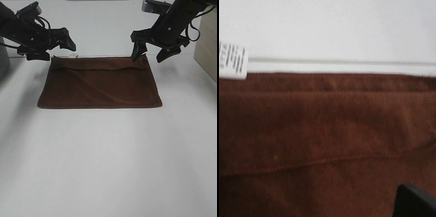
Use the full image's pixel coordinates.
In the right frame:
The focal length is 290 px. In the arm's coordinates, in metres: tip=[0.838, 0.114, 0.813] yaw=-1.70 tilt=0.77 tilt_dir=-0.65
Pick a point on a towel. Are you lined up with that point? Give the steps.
Towel: pixel (293, 178)
Spot straight below the gripper: (228, 209)
Error right in the image ≈ 0.049 m
Error up in the image ≈ 0.022 m
Image right, in the arm's axes = (cos(yaw), sin(yaw)) = (cos(-1.70), sin(-1.70)) = (-0.129, -0.992)
Image up, in the arm's axes = (-sin(yaw), cos(yaw)) = (0.992, -0.129)
Move = error right × image right + error up × image up = 0.049 × (-0.129, -0.992) + 0.022 × (0.992, -0.129) = (0.016, -0.051) m
Target = tip + move = (0.838, 0.114) + (0.016, -0.051) = (0.854, 0.063) m
Length of the move = √(0.016² + (-0.051)²) = 0.053 m
Lined up (within 0.02 m)? 0.053 ≥ 0.02, so no
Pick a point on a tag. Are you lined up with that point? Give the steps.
Tag: pixel (228, 59)
Spot straight below the gripper: (228, 209)
Error right in the image ≈ -0.006 m
Error up in the image ≈ 0.108 m
Image right, in the arm's axes = (cos(yaw), sin(yaw)) = (cos(-1.70), sin(-1.70)) = (-0.129, -0.992)
Image up, in the arm's axes = (-sin(yaw), cos(yaw)) = (0.992, -0.129)
Move = error right × image right + error up × image up = -0.006 × (-0.129, -0.992) + 0.108 × (0.992, -0.129) = (0.108, -0.008) m
Target = tip + move = (0.838, 0.114) + (0.108, -0.008) = (0.946, 0.106) m
Length of the move = √(0.108² + (-0.008)²) = 0.108 m
Lined up (within 0.02 m)? 0.108 ≥ 0.02, so no
